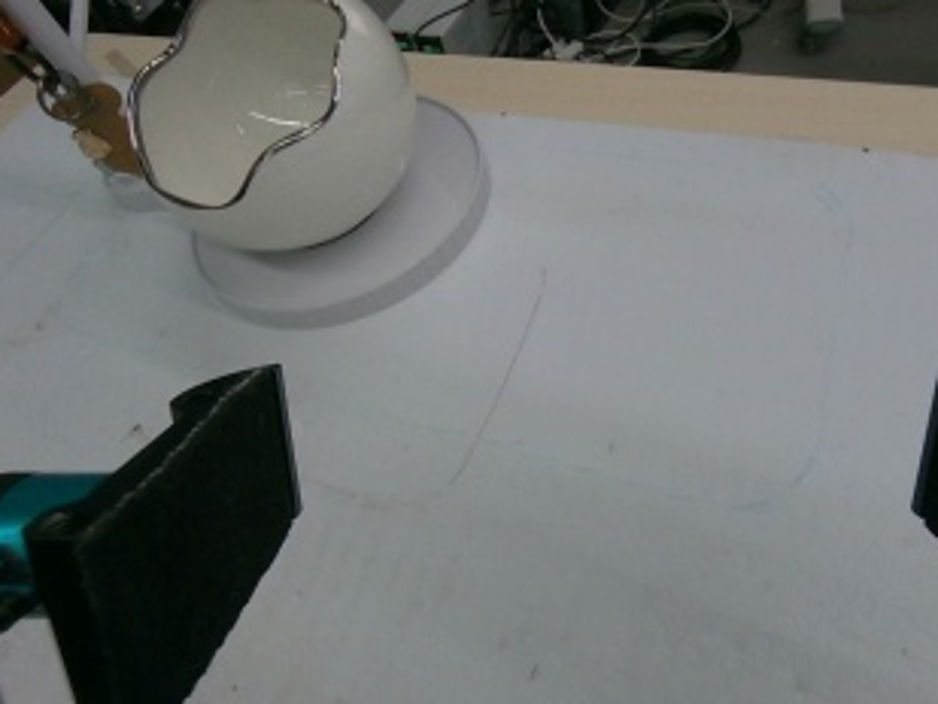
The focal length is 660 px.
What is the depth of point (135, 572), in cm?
6.1
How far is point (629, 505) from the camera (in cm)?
25.0
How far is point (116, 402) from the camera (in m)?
0.325
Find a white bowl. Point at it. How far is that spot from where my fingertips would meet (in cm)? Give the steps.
Where the fingertips would meet: at (585, 401), depth: about 11.2 cm
White bowl: at (271, 98), depth: about 35.2 cm
Ahead = object depth - fingertip depth = 35.2 - 11.2 = 24.0 cm
Right of the fingertips: about -14.9 cm
Down from the fingertips: about -14.8 cm
Distance = sqrt(ahead^2 + right^2 + down^2) = sqrt(24.0^2 + (-14.9)^2 + (-14.8)^2) = 31.9 cm
